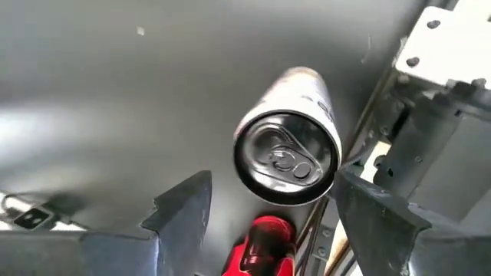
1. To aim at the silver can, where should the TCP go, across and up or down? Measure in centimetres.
1.1 centimeters to the right, 0.6 centimeters up
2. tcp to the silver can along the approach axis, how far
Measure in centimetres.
3.4 centimeters
